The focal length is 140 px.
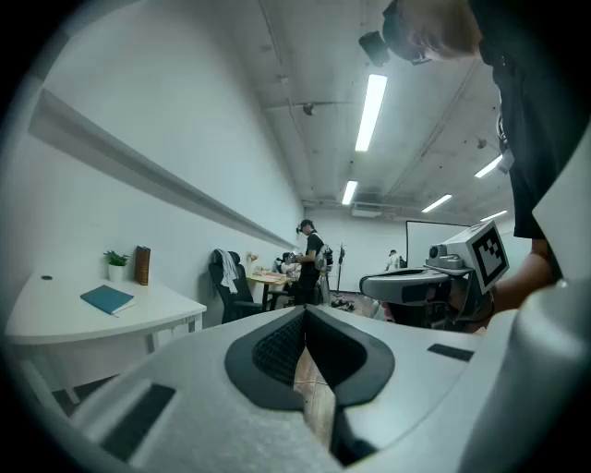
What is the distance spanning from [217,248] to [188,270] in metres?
0.416

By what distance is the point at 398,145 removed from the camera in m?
2.177

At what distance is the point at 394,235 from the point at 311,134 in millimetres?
4366

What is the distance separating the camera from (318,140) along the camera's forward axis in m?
2.447

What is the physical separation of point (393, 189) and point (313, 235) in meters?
3.453

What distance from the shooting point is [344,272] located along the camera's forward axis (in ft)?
15.188

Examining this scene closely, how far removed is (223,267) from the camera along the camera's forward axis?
131.7cm

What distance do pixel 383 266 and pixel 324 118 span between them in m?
4.675

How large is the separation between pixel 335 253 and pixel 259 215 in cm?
346.5

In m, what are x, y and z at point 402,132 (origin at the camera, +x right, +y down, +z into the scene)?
(1.898, -1.934, 1.862)

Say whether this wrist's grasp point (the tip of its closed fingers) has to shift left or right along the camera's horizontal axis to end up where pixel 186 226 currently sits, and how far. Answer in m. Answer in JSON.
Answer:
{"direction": "left", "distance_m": 0.984}

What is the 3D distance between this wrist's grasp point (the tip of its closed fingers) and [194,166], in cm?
126.4

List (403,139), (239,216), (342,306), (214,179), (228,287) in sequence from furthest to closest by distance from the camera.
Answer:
1. (342,306)
2. (403,139)
3. (239,216)
4. (228,287)
5. (214,179)

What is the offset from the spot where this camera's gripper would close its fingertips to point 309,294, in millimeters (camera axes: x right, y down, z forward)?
(145, 773, 1819)

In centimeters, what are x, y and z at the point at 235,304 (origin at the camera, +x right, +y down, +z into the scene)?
(-50.1, 52.6, 97.4)

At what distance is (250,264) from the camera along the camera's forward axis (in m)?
2.006

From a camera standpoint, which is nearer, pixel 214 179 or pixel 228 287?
pixel 214 179

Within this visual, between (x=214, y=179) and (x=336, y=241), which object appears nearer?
(x=214, y=179)

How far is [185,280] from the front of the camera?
1.014 metres

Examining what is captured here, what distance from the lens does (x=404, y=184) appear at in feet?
10.996

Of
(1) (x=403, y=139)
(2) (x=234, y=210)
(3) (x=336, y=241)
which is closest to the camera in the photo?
(2) (x=234, y=210)

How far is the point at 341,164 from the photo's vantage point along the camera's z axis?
3085mm

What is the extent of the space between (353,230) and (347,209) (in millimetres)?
841

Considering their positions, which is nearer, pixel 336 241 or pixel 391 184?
pixel 391 184

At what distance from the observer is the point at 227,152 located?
1.197 m

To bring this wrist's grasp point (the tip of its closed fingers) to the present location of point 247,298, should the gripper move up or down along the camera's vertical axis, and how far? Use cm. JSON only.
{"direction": "down", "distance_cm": 63.4}

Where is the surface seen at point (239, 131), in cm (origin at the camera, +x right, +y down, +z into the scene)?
(-67.8, -120.4, 129.7)
